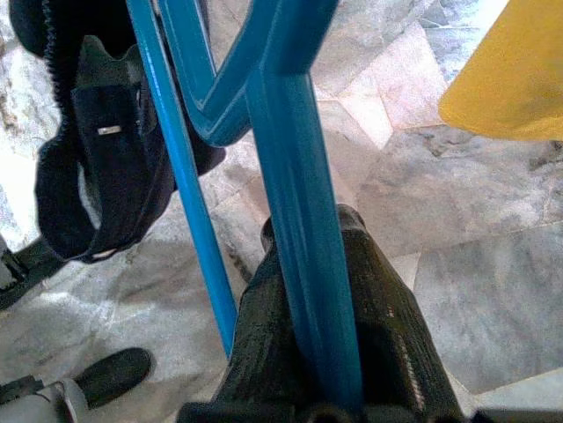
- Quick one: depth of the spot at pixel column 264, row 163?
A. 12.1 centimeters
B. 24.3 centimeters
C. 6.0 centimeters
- C
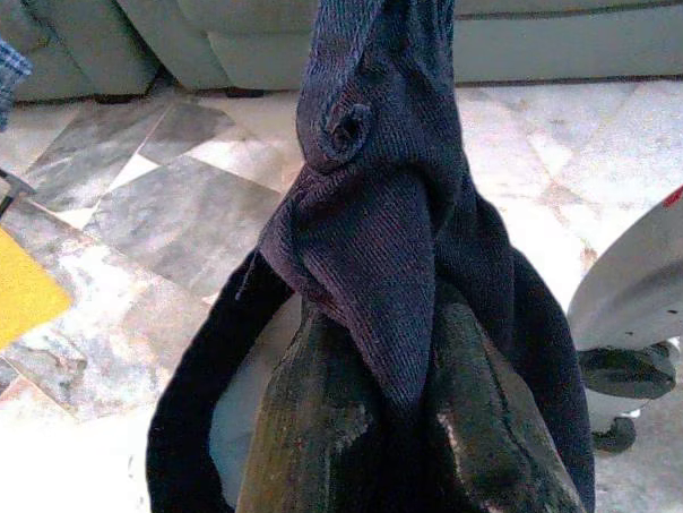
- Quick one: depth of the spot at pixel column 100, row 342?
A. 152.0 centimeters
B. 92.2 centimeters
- B
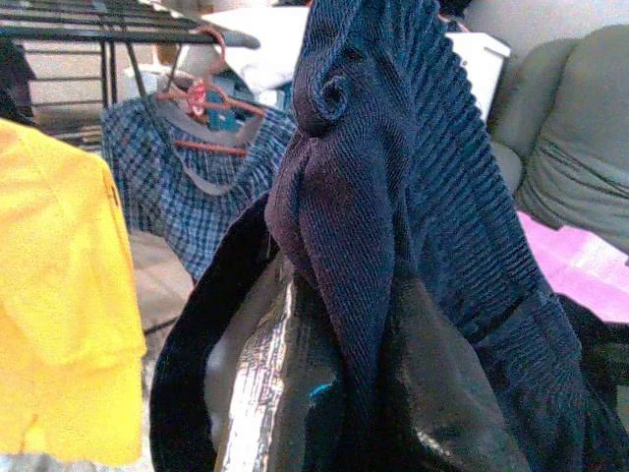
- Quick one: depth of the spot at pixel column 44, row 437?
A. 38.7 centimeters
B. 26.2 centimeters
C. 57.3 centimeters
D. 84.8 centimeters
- C
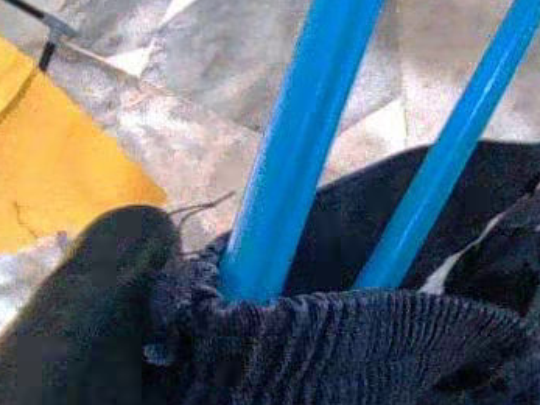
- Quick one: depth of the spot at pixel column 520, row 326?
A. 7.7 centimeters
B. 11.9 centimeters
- B
